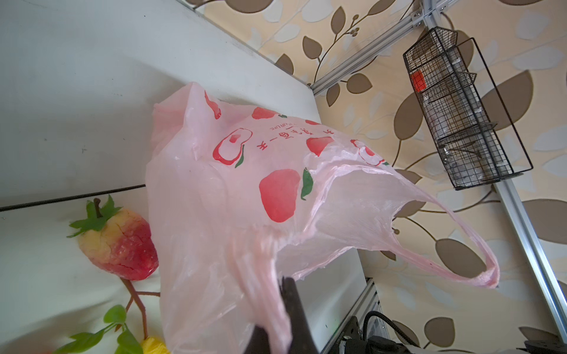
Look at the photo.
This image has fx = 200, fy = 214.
Operator: Tell me if pixel (227, 74) is farther away than pixel (352, 126).
Robot: No
Operator: Estimate the distance from the camera to pixel (66, 86). Give it in cm. No need to be exact.
Robot: Roughly 23 centimetres
Operator: Straight-line distance, pixel (73, 126) to pixel (112, 271) in cm? No need to be exact.
Robot: Roughly 16 centimetres
Operator: Please report the distance between the lens and pixel (475, 24). Give it in cm. No need to be exact.
Robot: Roughly 54 centimetres
Operator: Pixel (244, 16) vs pixel (112, 271): is the first one farther from the camera?
Robot: Yes
Operator: Please verify whether the lens is less than 46 centimetres from pixel (73, 126).
Robot: Yes
